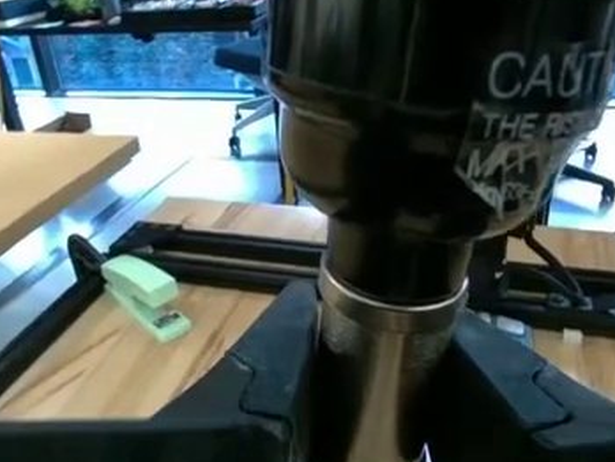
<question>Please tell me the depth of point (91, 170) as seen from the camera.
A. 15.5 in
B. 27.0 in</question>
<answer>B. 27.0 in</answer>
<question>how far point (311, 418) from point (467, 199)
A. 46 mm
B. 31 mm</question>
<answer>A. 46 mm</answer>
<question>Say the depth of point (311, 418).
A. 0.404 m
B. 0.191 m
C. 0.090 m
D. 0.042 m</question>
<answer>C. 0.090 m</answer>
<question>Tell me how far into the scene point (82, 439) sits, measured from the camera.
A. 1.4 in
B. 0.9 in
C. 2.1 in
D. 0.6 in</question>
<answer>A. 1.4 in</answer>
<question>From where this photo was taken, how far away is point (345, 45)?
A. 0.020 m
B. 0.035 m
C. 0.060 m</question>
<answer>C. 0.060 m</answer>
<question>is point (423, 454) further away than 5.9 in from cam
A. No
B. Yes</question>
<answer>A. No</answer>
